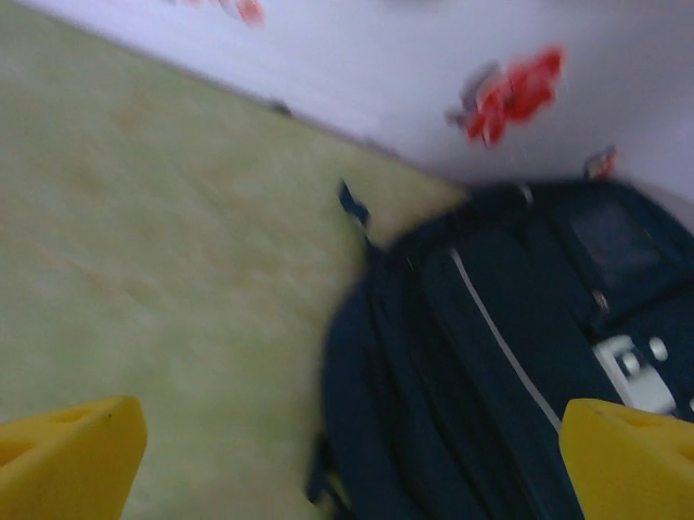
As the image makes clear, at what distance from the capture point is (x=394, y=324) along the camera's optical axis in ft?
0.960

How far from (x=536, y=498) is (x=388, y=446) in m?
0.107

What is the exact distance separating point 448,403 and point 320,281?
0.138 m

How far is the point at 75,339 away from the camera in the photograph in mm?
251

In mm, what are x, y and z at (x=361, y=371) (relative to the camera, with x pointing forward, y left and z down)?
(272, -9, 71)

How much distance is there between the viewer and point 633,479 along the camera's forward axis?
7.1 cm

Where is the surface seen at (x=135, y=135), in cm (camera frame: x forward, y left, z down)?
(33.7, 16.9, -9.9)

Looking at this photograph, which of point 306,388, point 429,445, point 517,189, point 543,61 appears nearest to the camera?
point 429,445

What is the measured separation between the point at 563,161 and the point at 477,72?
16.7cm

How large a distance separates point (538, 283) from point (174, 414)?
31.4 centimetres

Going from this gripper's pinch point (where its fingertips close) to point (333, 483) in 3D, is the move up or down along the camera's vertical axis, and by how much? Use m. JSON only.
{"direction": "down", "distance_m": 0.107}

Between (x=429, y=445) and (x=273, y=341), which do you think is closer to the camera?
(x=429, y=445)

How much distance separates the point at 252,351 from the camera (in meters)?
0.297

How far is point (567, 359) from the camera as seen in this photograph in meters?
0.349

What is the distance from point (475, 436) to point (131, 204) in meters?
0.287

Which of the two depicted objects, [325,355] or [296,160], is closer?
[325,355]

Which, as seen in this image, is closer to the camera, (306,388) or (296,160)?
(306,388)

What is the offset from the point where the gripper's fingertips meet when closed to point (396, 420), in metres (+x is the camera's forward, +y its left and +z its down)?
(0.164, -0.029, 0.069)

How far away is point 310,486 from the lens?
0.266 metres

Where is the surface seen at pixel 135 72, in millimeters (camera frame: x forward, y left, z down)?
(367, 184, -163)

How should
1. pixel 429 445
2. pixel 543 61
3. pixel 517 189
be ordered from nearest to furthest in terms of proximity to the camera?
pixel 429 445, pixel 543 61, pixel 517 189

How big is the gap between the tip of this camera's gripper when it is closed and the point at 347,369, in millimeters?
184

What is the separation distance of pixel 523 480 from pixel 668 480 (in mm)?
245

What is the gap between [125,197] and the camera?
30.8 cm

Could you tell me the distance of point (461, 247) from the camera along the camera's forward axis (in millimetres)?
352

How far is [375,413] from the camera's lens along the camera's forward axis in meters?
0.255

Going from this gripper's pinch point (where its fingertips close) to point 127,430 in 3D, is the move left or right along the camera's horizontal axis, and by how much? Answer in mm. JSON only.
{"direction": "left", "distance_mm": 46}
